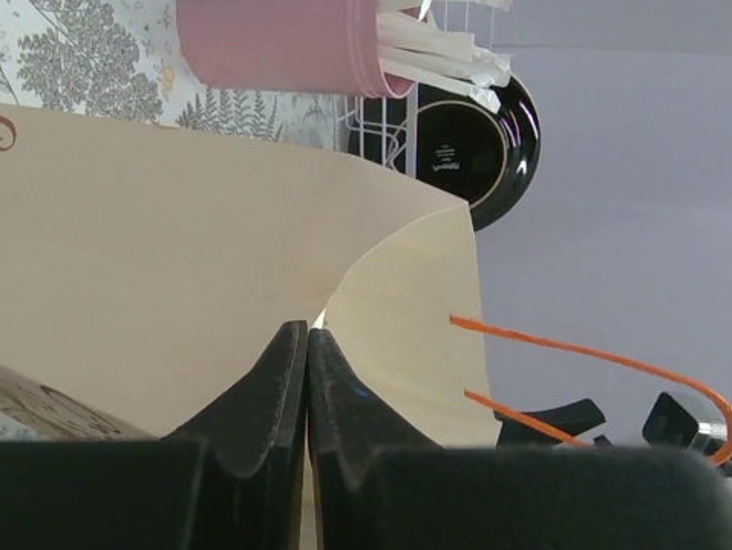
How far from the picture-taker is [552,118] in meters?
0.954

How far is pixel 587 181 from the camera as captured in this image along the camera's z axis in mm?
916

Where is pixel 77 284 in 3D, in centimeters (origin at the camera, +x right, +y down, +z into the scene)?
(-9.4, 0.3, 18.8)

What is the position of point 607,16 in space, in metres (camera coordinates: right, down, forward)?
(0.345, -0.372, 0.884)

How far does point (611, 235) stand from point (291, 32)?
2.117 ft

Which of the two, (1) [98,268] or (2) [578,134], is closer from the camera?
(1) [98,268]

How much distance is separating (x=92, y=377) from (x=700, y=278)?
857mm

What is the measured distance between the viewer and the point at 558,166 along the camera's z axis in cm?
93.5

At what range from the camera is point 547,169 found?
93.8 cm

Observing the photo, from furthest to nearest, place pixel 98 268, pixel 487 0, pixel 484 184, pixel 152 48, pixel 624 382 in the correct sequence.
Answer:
pixel 624 382
pixel 484 184
pixel 487 0
pixel 152 48
pixel 98 268

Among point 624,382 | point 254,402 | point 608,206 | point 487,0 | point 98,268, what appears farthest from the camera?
point 608,206

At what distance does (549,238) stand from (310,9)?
2.047 ft

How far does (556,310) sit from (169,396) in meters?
0.799

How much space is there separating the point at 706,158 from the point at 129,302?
2.958 feet

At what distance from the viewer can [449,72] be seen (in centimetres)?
45.3

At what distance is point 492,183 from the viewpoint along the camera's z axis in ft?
2.306

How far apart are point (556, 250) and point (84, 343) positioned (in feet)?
2.688

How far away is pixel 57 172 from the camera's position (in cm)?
21.7

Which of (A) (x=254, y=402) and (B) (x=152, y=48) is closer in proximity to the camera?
(A) (x=254, y=402)

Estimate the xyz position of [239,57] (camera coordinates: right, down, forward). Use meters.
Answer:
(-0.091, -0.157, 0.423)

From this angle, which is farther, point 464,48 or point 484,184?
point 484,184

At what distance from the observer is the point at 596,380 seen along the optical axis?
851mm

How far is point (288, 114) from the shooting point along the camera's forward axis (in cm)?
59.1
